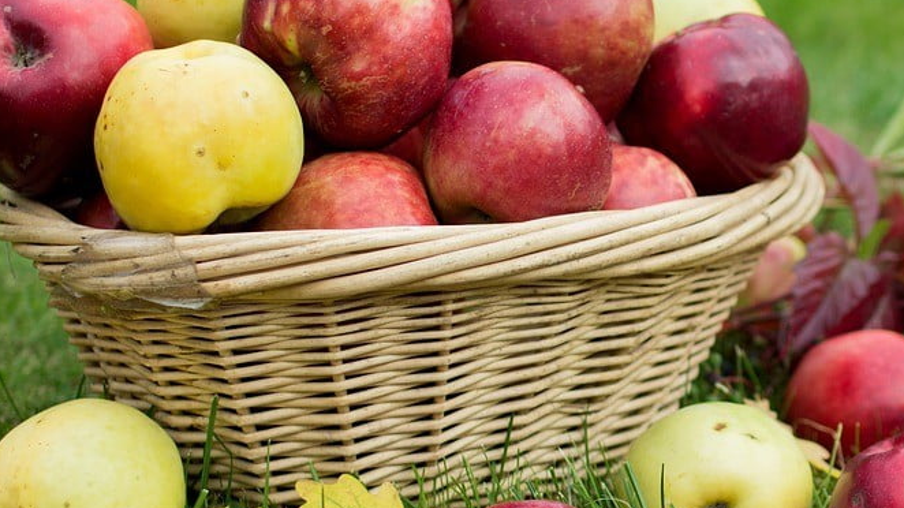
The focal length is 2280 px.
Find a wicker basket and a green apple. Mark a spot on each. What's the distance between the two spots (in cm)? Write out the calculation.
Wicker basket: at (410, 332), depth ≈ 81.5 cm
Green apple: at (75, 485), depth ≈ 80.2 cm
Offset in the image plane ≈ 12.8 cm
Depth offset = 81.5 - 80.2 = 1.3 cm
Straight-line distance = √(offset in the image plane² + depth offset²) = √(12.8² + 1.3²) = 12.9 cm
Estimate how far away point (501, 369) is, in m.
0.85
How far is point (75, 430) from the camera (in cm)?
81.4
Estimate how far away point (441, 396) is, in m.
0.85
